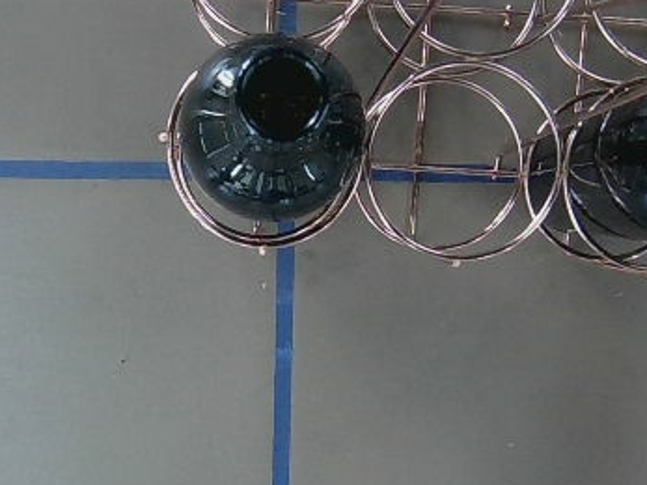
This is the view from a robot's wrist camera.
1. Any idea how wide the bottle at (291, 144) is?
7.1 centimeters
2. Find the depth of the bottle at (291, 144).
26.3 centimeters
